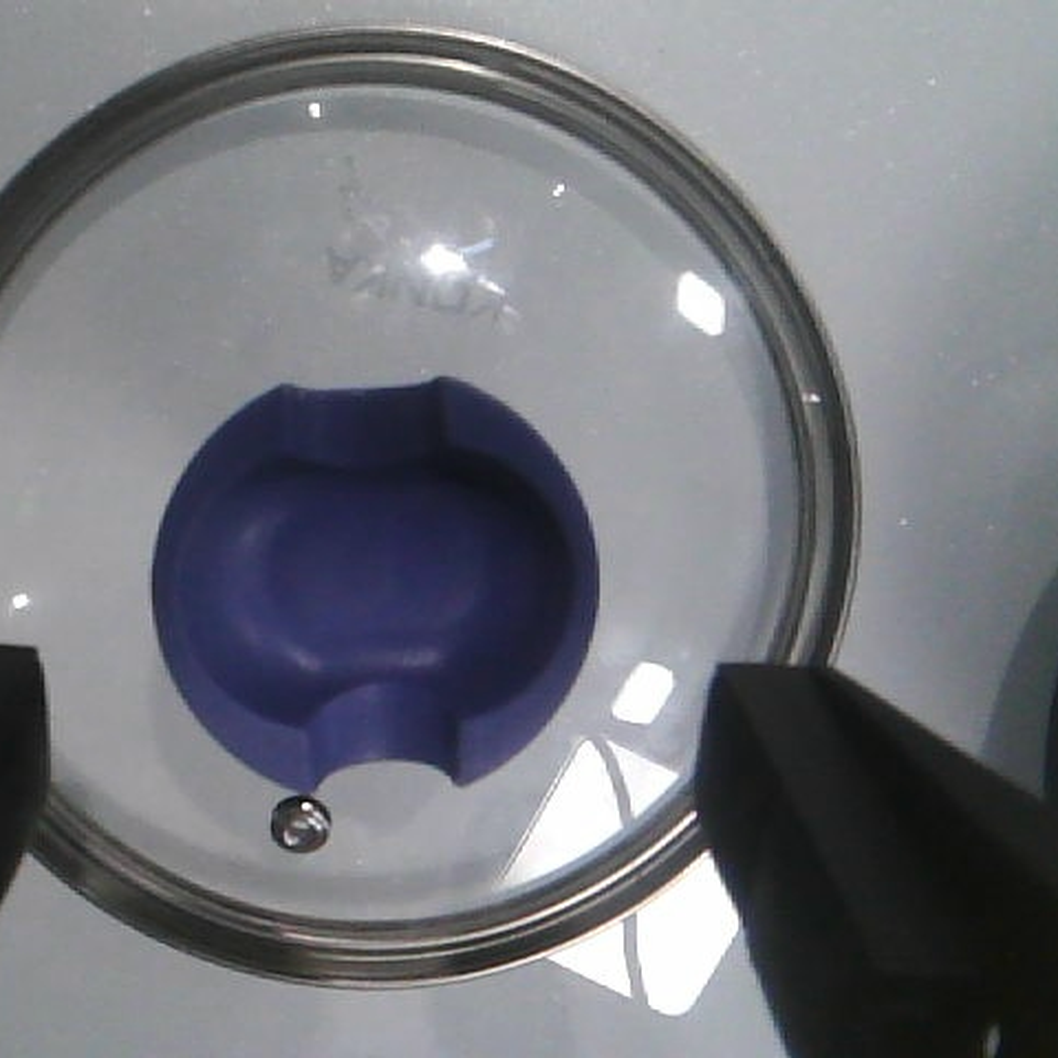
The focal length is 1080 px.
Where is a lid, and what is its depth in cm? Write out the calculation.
Pixel: (347, 232)
Edges: (125, 91), (626, 908)
Size in the image = √((626 - 125)² + (908 - 91)²) = 958 px
Real size ≈ 17.7 cm
Distance = focal length · real size / size in the image = 1080 · 17.7 / 958 = 20.0 cm
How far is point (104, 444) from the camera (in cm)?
20.3
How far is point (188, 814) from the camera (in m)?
0.21
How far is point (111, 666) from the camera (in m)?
0.21
